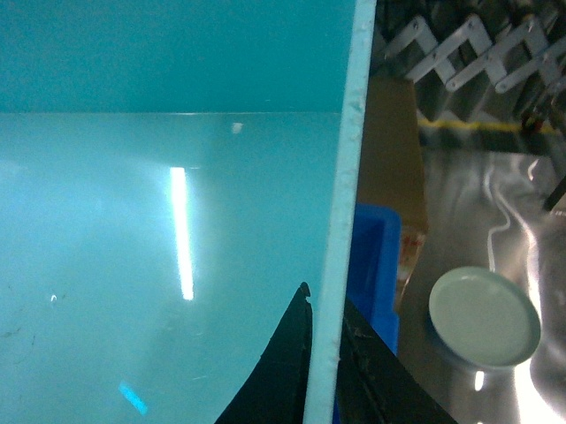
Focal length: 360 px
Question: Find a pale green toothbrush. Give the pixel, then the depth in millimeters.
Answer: There isn't a pale green toothbrush in this view.

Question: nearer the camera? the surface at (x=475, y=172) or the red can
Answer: This image doesn't seem to have a red can in it.

Question: Find the pale green plate and give the pixel.
Answer: (x=483, y=317)

